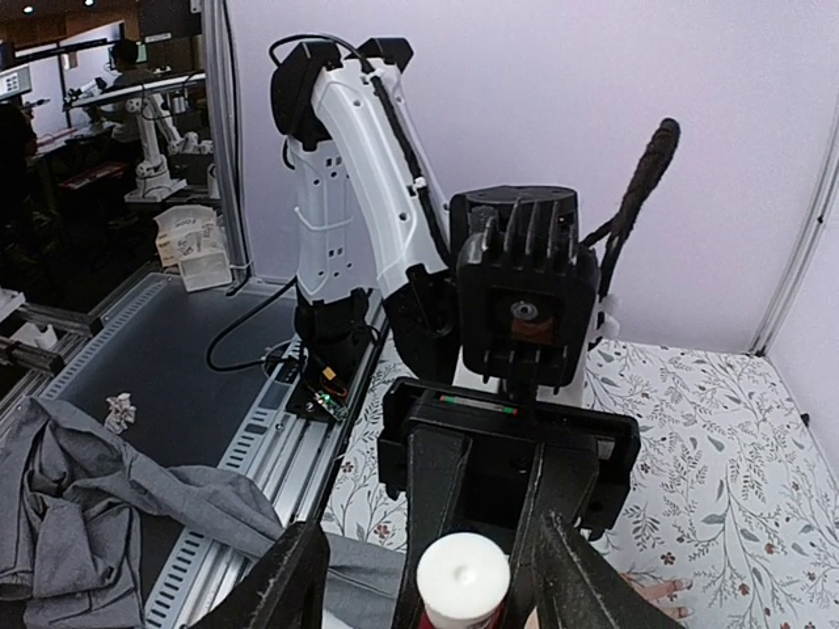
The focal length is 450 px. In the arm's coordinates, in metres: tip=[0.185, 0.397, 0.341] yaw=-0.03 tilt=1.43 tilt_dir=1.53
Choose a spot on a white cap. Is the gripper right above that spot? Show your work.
White cap: pixel (462, 570)
Where the gripper would land: (422, 586)
Error right in the image ≈ 0.004 m
Error up in the image ≈ -0.020 m (measured in the arm's xy plane; from this camera angle, the point appears above the landing spot)
Image right, in the arm's axes = (cos(yaw), sin(yaw)) = (cos(-0.03), sin(-0.03)) = (1.000, -0.030)
Image up, in the arm's axes = (-sin(yaw), cos(yaw)) = (0.030, 1.000)
Move = error right * image right + error up * image up = 0.004 * (1.000, -0.030) + (-0.020) * (0.030, 1.000) = (0.003, -0.020) m
New position = tip + move = (0.185, 0.397) + (0.003, -0.020) = (0.188, 0.377) m
Distance to move = sqrt(0.003^2 + (-0.020)^2) = 0.02022 m
Lined up (within 0.02 m)? 0.02022 >= 0.02, so no
